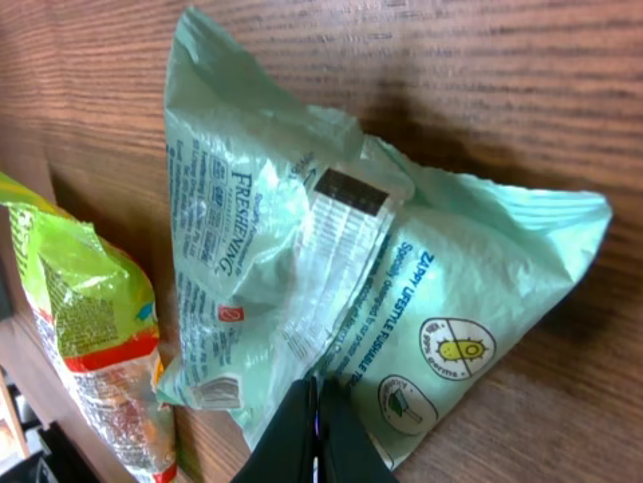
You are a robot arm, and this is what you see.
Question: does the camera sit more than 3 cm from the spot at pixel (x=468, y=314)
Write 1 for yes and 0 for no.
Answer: 1

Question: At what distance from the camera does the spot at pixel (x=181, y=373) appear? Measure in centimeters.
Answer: The camera is 12.0 cm from the spot at pixel (x=181, y=373).

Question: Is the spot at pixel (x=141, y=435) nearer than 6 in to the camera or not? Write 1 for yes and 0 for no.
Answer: 0

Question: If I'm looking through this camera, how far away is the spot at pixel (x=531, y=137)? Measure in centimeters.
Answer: Depth: 7.6 cm.

